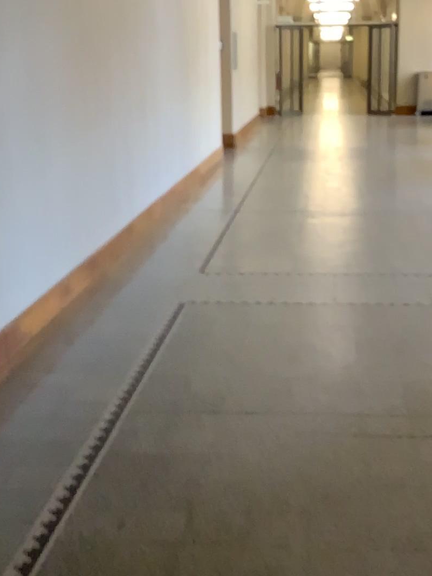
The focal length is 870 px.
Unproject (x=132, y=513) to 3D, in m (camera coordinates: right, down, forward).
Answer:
(-0.27, 0.75, 2.97)

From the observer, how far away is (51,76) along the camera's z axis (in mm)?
4833

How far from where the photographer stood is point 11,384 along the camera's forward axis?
4162 millimetres

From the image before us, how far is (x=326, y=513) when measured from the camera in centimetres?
292

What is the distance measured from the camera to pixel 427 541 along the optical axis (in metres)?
2.73

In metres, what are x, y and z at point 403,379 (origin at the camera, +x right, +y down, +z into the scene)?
(0.88, 0.43, 4.05)

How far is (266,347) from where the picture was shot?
14.9 ft

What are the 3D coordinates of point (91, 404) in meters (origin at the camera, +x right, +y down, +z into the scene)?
(-0.54, 0.51, 3.90)

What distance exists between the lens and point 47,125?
479cm

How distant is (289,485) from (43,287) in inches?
89.0

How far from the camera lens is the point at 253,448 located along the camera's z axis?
3.42 meters

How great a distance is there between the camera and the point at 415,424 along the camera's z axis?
3581 millimetres

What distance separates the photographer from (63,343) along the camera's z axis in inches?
185
